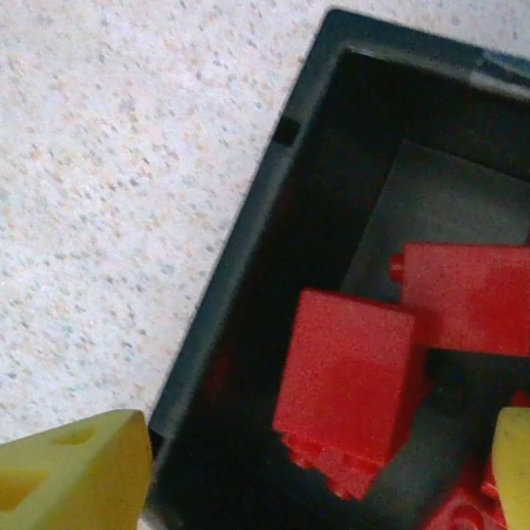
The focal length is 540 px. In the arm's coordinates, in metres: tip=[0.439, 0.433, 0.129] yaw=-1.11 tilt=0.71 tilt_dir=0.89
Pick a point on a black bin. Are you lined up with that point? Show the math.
Black bin: at (269, 198)
Going straight down, the gripper lands at: (380, 403)
Offset right in the picture ≈ -0.024 m
Offset up in the picture ≈ 0.052 m
Picture right, in the arm's axes = (cos(yaw), sin(yaw)) = (cos(-1.11), sin(-1.11)) = (0.445, -0.896)
Picture up, in the arm's axes = (-sin(yaw), cos(yaw)) = (0.896, 0.445)
Move = offset right × picture right + offset up × picture up = -0.024 × (0.445, -0.896) + 0.052 × (0.896, 0.445) = (0.036, 0.045) m
Goal = tip + move = (0.439, 0.433) + (0.036, 0.045) = (0.475, 0.478) m
Length of the move = √(0.036² + 0.045²) = 0.058 m
Lined up (within 0.02 m)? 0.058 ≥ 0.02, so no
